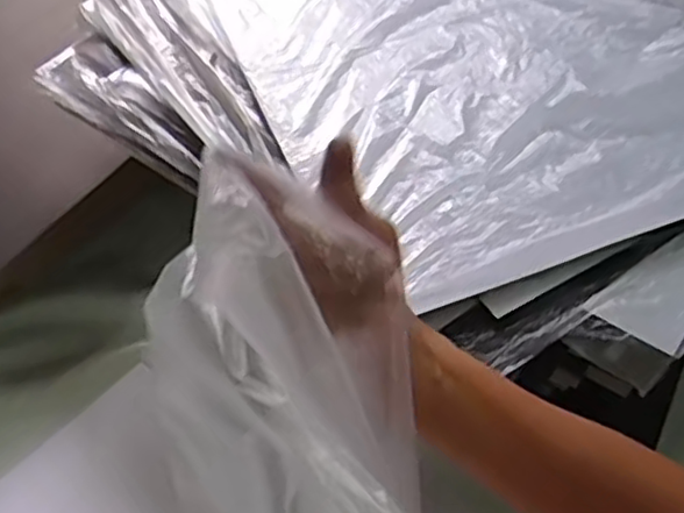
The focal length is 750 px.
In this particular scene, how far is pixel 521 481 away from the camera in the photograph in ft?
1.257

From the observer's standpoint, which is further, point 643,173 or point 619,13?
point 619,13

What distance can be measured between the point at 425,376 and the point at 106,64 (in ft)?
1.553

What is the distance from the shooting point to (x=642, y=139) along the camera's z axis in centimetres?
57.6

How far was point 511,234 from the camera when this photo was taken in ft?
1.679

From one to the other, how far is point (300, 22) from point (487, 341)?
0.363 m

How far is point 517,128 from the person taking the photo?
1.902ft

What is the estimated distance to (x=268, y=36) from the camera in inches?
26.35

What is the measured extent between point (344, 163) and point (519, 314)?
0.219m

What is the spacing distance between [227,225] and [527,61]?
0.470 meters

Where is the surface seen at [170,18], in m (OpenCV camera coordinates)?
(-0.162, -0.226, 0.695)

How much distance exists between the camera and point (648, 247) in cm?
51.2

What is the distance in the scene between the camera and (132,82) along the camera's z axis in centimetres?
65.7

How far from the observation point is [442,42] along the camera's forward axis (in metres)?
0.656

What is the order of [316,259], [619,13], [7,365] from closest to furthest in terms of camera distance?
1. [316,259]
2. [619,13]
3. [7,365]

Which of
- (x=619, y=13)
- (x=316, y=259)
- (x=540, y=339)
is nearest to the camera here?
(x=316, y=259)

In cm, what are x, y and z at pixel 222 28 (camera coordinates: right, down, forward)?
(-11.0, -21.1, 67.9)

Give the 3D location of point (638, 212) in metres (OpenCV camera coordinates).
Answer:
(0.206, -0.031, 0.518)

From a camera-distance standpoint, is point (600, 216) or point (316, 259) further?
point (600, 216)

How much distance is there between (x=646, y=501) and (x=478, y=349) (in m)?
0.134

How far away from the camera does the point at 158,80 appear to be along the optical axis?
64.4cm

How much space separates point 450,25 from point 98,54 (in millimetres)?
336

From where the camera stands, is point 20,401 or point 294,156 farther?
point 20,401
